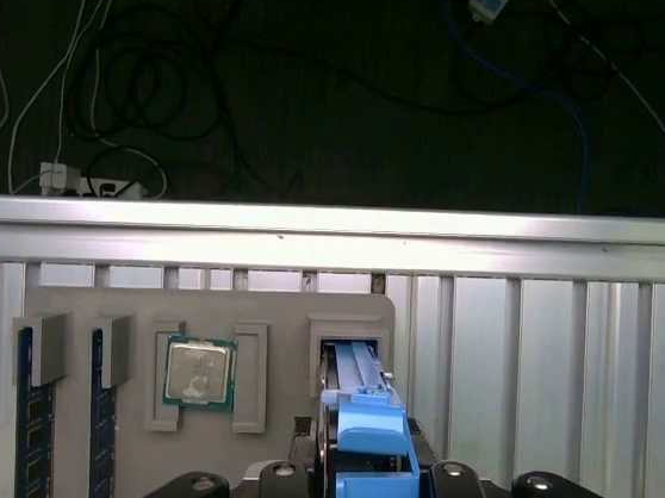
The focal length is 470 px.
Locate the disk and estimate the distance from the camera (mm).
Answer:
(368, 464), 118 mm

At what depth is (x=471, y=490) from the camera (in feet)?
0.32

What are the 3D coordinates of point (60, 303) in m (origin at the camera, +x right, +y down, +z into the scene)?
(-0.151, 0.030, 0.259)

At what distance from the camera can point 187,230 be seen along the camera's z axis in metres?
0.27

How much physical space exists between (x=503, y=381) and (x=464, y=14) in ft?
3.49

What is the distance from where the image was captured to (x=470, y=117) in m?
1.11

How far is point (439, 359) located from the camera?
0.27 metres

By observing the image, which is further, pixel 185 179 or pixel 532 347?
pixel 185 179

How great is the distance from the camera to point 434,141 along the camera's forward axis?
110.5 centimetres

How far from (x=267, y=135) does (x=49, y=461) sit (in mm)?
925

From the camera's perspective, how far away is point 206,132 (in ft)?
3.60

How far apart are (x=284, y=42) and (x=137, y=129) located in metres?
0.40

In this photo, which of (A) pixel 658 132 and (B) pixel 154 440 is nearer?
(B) pixel 154 440

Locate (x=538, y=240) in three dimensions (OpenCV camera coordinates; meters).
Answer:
(0.121, -0.005, 0.275)

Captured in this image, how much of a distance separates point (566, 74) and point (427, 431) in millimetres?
1110

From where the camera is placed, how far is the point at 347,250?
273 millimetres

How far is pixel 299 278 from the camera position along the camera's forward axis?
27.2 cm
